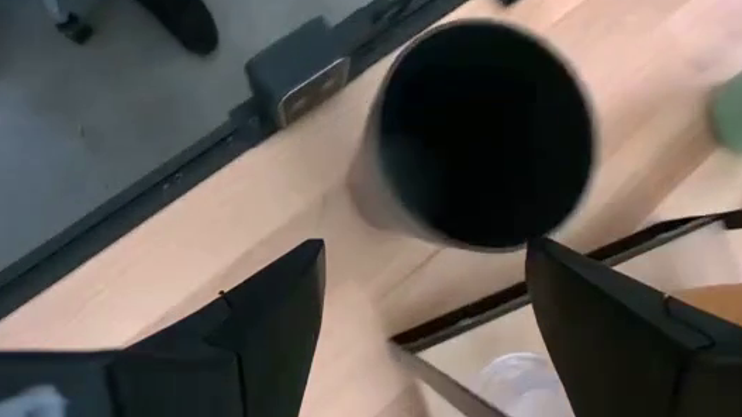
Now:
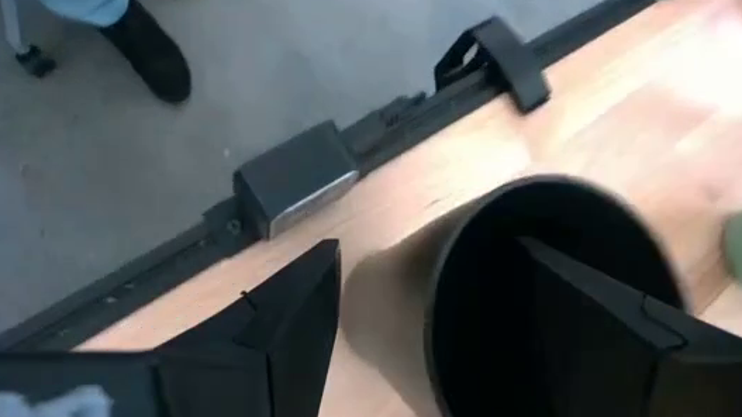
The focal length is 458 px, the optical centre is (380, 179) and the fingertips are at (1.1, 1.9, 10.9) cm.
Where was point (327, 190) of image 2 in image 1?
[323, 75]
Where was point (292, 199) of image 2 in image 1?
[294, 83]
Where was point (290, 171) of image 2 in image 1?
[288, 61]
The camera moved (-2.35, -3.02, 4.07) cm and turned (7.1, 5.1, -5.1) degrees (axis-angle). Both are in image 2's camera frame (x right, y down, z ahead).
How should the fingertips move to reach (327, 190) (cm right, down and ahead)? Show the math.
Match in image 1: (323, 75)
Lens distortion: small
Without the rotation = (323, 75) rotated by (-7.1, -5.1, 5.1) degrees = (290, 126)
Parallax in y = 126 - 190 = -64 px
Pixels from centre = 126 - 179 = -53 px
Depth = (focal length * move down - pixels from centre * move ahead) / parallax = (458 * (-3.02) - (-53) * 4.07) / (-64) = (-1383.16 - (-215.71)) / (-64) = -1167.45 / (-64) = 18.2 cm
Right of the camera = (x - centre x) * depth / focal length = (327 - 380) * 18.2 / 458 = -2.1 cm
Down from the camera = (y - centre y) * depth / focal length = (190 - 179) * 18.2 / 458 = 0.4 cm
From the fingertips = (right, down, depth) - fingertips = (-2.1, 0.4, 18.2) - (1.1, 1.9, 10.9) = (-3.2, -1.5, 7.3) cm
Would the fingertips close on that exact spot? no
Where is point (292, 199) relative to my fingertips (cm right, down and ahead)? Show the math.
Match in image 1: (294, 83)
Lens distortion: small
Without the rotation = (294, 83) rotated by (-7.1, -5.1, 5.1) degrees = (260, 131)
Parallax in y = 131 - 199 = -68 px
Pixels from centre = 131 - 179 = -48 px
Depth = (focal length * move down - pixels from centre * move ahead) / parallax = (458 * (-3.02) - (-48) * 4.07) / (-68) = (-1383.16 - (-195.36)) / (-68) = -1187.8 / (-68) = 17.5 cm
Right of the camera = (x - centre x) * depth / focal length = (292 - 380) * 17.5 / 458 = -3.4 cm
Down from the camera = (y - centre y) * depth / focal length = (199 - 179) * 17.5 / 458 = 0.8 cm
From the fingertips = (right, down, depth) - fingertips = (-3.4, 0.8, 17.5) - (1.1, 1.9, 10.9) = (-4.5, -1.1, 6.6) cm
Would the fingertips close on that exact spot? no
